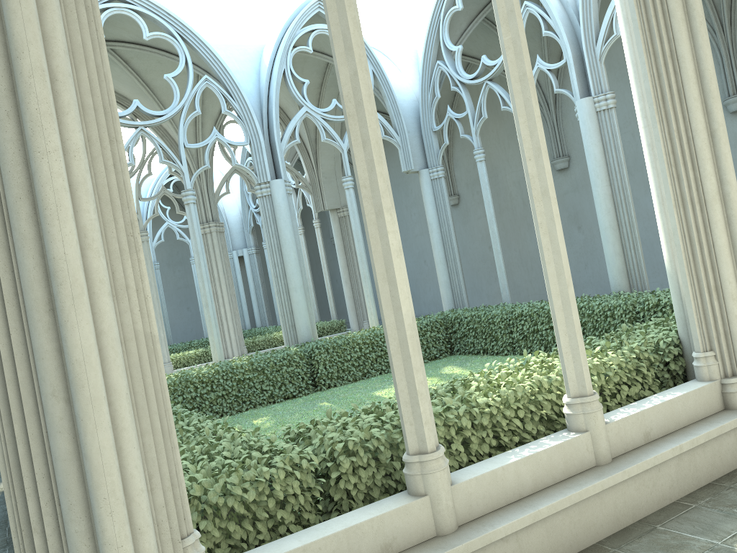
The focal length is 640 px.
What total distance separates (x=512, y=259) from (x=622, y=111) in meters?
5.36

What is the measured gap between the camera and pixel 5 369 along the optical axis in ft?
8.44

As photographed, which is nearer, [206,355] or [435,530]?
[435,530]

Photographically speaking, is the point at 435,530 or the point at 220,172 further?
the point at 220,172

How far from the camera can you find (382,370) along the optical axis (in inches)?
476

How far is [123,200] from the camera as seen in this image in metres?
2.90

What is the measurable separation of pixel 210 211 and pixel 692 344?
1323cm

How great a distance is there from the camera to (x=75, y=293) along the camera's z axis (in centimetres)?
253

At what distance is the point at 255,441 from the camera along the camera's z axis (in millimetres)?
4294

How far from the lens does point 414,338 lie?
3.54m

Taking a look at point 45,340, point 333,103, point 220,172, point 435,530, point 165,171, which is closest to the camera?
point 45,340

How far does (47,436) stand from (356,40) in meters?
2.51

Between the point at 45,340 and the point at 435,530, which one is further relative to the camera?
the point at 435,530

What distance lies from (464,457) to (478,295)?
53.4ft

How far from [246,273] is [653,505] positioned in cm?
2270

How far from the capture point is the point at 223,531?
3.47 meters

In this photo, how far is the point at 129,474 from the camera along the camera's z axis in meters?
2.63

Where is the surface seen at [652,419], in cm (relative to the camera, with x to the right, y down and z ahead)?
(196, 99, 442)

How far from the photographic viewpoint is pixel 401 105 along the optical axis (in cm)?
1430

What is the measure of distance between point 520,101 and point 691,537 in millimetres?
2843

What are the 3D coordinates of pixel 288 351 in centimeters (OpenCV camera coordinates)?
(-143, 134, 1146)

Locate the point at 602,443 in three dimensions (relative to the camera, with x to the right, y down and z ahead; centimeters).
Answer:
(151, 108, 412)

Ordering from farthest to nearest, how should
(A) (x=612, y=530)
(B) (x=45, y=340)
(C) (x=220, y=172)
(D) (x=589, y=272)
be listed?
(C) (x=220, y=172), (D) (x=589, y=272), (A) (x=612, y=530), (B) (x=45, y=340)
